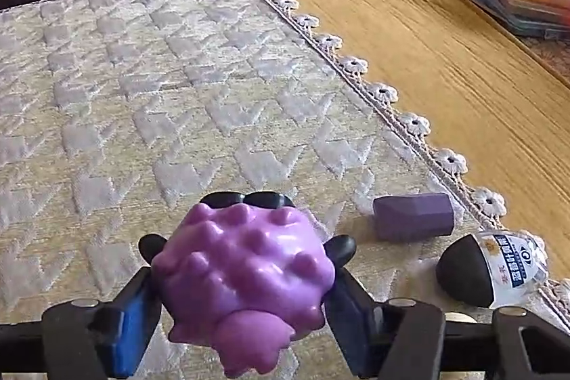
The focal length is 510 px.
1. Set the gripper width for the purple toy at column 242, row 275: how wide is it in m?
The purple toy at column 242, row 275: about 0.044 metres.
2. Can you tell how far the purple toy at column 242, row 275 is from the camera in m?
Around 0.121 metres.
